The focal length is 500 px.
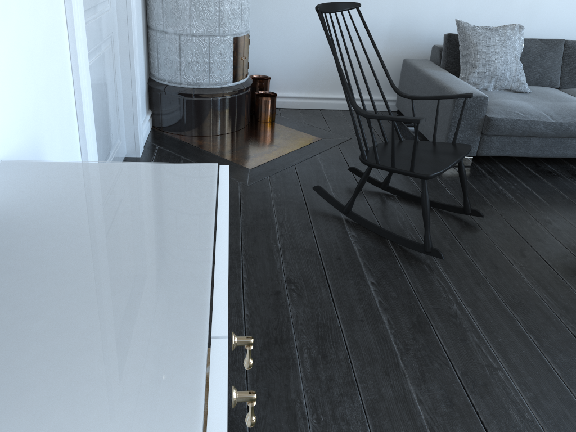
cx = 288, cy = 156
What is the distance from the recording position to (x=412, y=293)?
78.4 inches

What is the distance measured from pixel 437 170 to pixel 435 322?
65 cm

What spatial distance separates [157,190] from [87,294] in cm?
234

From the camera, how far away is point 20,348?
8.27 meters

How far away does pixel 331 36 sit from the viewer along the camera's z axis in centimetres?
242

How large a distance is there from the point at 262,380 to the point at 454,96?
1622 millimetres

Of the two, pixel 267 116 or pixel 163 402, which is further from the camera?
pixel 163 402

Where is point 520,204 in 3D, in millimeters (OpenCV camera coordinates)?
(1302, 267, 2779)

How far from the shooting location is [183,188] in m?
10.2

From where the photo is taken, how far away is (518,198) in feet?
9.34

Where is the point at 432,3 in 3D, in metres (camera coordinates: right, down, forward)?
(1.14, -1.21, 3.92)

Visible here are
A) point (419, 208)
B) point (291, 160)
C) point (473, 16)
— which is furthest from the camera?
point (473, 16)

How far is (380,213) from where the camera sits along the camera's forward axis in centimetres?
258

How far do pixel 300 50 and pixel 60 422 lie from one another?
7378mm

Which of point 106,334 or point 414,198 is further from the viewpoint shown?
point 106,334

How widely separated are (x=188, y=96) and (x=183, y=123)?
0.20 meters

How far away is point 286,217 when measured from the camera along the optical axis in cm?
248

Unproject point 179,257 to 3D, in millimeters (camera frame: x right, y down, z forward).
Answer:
(-2118, 1964, 9688)

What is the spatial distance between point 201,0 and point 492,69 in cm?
202

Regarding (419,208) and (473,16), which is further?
(473,16)

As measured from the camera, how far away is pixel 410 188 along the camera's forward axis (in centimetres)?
287

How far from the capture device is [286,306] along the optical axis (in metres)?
1.88

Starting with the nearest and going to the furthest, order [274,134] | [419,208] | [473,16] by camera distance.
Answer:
[419,208]
[274,134]
[473,16]
